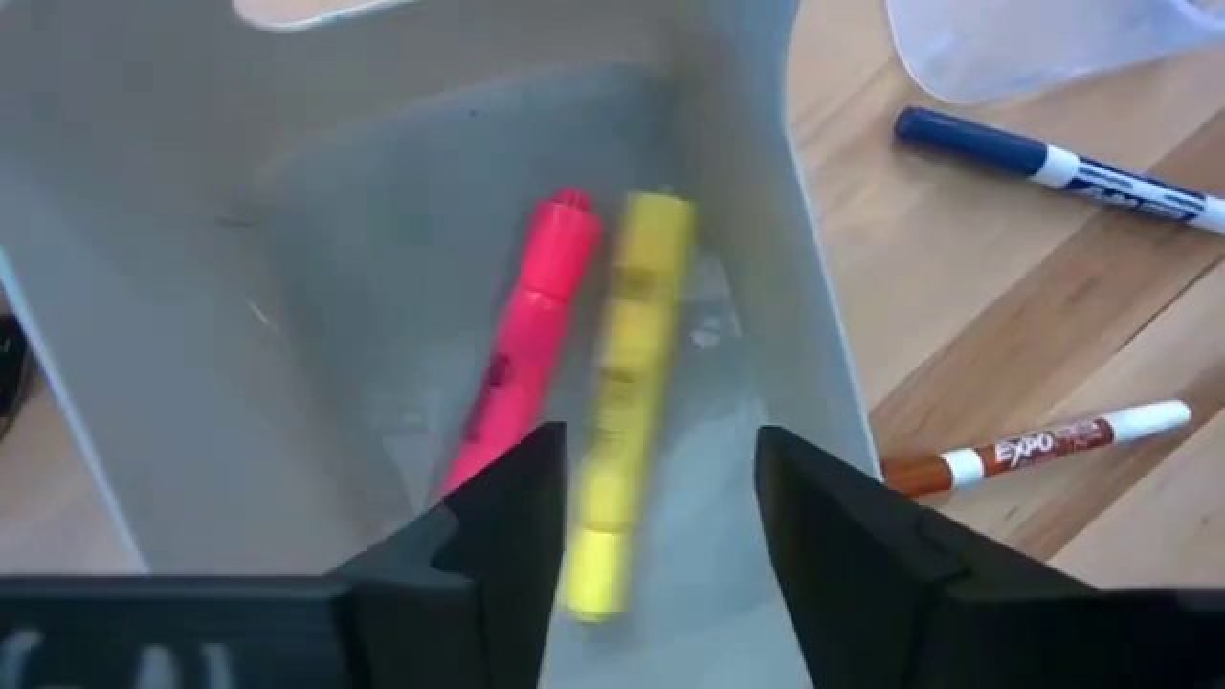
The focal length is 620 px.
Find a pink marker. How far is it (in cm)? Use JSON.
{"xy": [563, 238], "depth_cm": 16.3}
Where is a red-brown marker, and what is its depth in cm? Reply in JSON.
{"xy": [942, 471], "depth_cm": 19.7}
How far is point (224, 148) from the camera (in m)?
0.151
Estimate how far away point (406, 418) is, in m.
0.178
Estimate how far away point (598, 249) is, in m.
0.181
